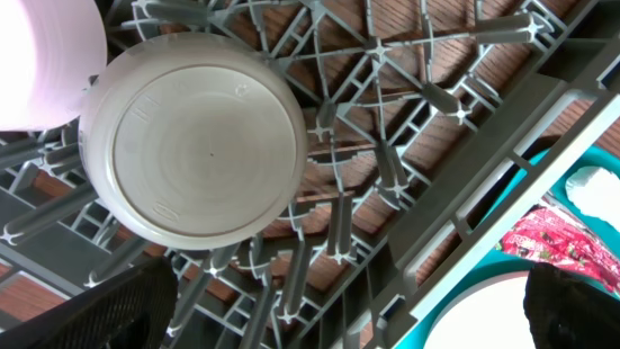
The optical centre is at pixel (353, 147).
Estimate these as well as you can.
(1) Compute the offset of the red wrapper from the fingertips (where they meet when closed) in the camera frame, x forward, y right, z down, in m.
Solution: (0.199, 0.161, 0.040)
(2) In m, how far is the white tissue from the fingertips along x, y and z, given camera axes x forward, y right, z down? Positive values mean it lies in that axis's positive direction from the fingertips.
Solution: (0.175, 0.191, 0.006)
